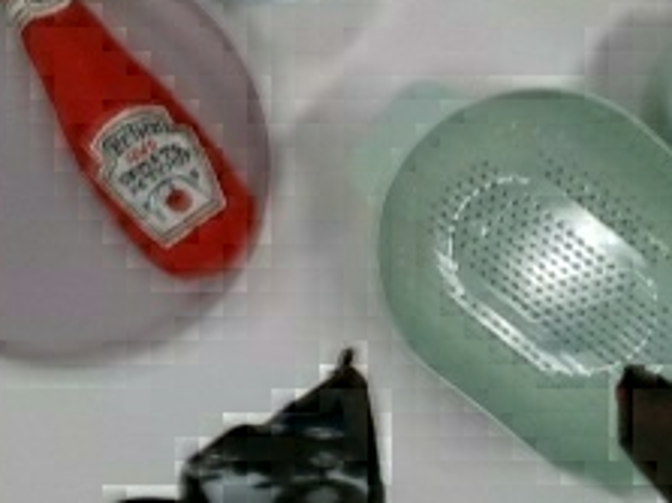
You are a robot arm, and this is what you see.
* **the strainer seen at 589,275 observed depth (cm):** 55
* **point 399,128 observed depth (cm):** 58
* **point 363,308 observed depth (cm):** 58
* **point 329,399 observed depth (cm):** 14
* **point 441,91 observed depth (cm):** 58
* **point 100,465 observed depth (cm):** 58
